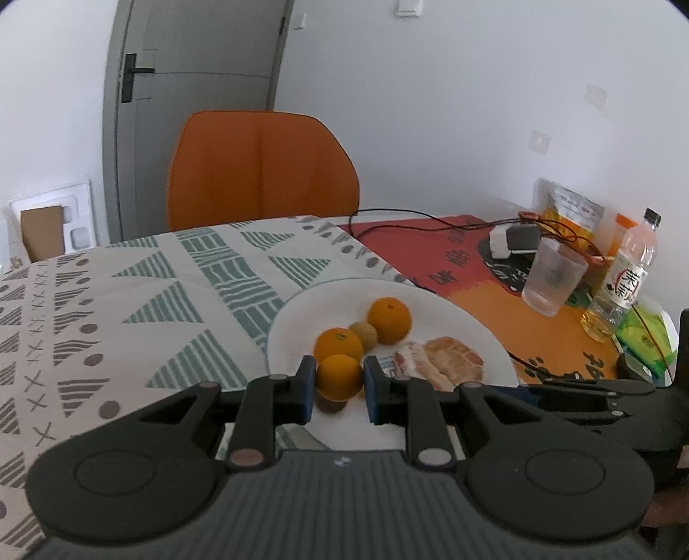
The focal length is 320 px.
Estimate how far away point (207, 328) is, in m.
0.266
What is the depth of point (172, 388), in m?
0.205
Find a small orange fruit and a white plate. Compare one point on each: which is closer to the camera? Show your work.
Small orange fruit: at (338, 374), depth ≈ 13.5 cm
White plate: at (324, 306), depth ≈ 28.5 cm
Depths: 13.5 < 28.5
Closer to the camera: small orange fruit
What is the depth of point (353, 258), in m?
0.418
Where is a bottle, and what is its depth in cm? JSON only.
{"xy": [613, 300], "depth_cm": 36.0}
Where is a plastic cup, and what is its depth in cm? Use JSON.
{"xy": [558, 267], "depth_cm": 38.6}
